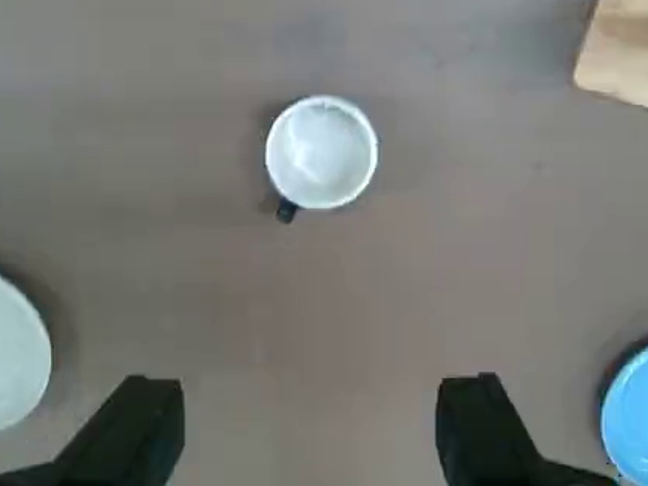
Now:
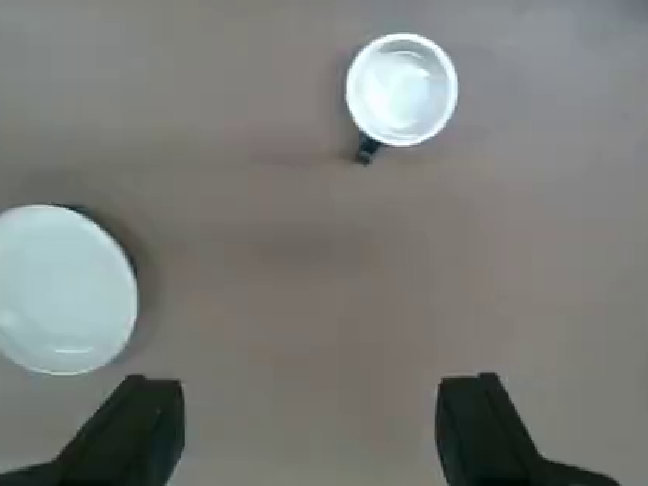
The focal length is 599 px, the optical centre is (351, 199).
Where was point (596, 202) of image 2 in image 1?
[511, 251]
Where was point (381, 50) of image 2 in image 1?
[298, 116]
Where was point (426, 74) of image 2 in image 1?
[346, 138]
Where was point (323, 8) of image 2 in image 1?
[239, 60]
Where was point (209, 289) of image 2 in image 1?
[128, 341]
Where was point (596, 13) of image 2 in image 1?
[510, 70]
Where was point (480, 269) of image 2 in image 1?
[401, 315]
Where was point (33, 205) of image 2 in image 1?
out of view
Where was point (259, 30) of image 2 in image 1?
[174, 81]
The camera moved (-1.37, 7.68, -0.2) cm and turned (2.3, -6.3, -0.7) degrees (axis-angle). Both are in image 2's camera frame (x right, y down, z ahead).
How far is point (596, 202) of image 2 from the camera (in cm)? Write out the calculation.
In image 1: (511, 251)
Lens distortion: small
Without the rotation = (511, 251) rotated by (-2.3, 6.3, 0.7) degrees = (584, 280)
Parallax in y = 280 - 202 = 78 px
Pixels from centre = 280 - 199 = 81 px
Depth = (focal length * move down - pixels from centre * move ahead) / parallax = (599 * 7.68 - 81 * (-0.2)) / 78 = (4600.32 - (-16.2)) / 78 = 4616.52 / 78 = 59.2 cm
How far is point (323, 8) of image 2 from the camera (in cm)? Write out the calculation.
In image 1: (239, 60)
Lens distortion: small
Without the rotation = (239, 60) rotated by (-2.3, 6.3, 0.7) degrees = (308, 86)
Parallax in y = 86 - 8 = 78 px
Pixels from centre = 86 - 199 = -113 px
Depth = (focal length * move down - pixels from centre * move ahead) / parallax = (599 * 7.68 - (-113) * (-0.2)) / 78 = (4600.32 - 22.6) / 78 = 4577.72 / 78 = 58.7 cm
